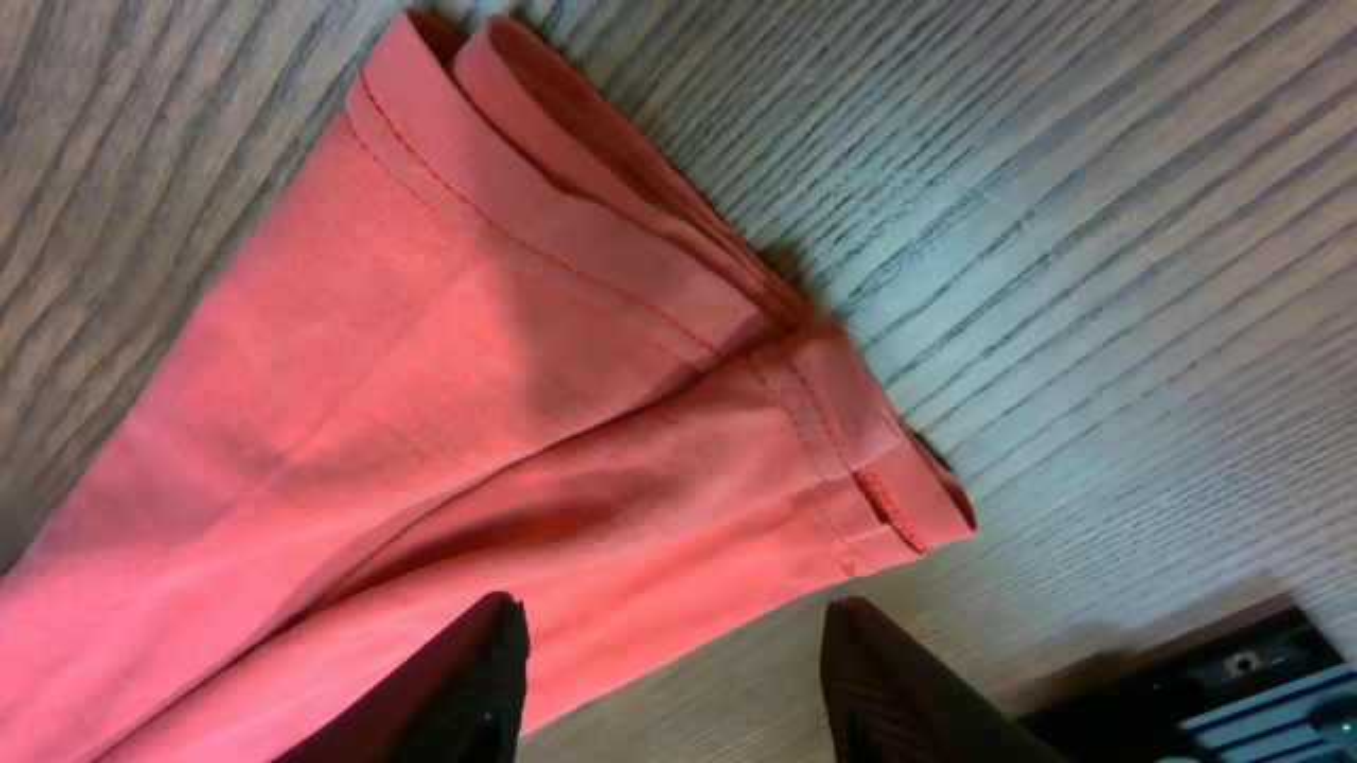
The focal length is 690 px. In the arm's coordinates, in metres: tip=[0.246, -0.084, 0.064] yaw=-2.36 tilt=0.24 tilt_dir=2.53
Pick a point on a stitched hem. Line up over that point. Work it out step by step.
Stitched hem: pixel (635, 297)
Where the gripper would land: (661, 358)
Offset right in the image: about -0.005 m
Offset up in the image: about 0.015 m
Image right, in the arm's axes = (cos(yaw), sin(yaw)) = (cos(-2.36), sin(-2.36)) = (-0.710, -0.704)
Image up, in the arm's axes = (-sin(yaw), cos(yaw)) = (0.704, -0.710)
Move = offset right * image right + offset up * image up = -0.005 * (-0.710, -0.704) + 0.015 * (0.704, -0.710) = (0.014, -0.007) m
New position = tip + move = (0.246, -0.084) + (0.014, -0.007) = (0.260, -0.091) m
Distance to move = sqrt(0.014^2 + (-0.007)^2) = 0.016 m
Lined up already (within 0.02 m)? 0.016 < 0.02, so yes
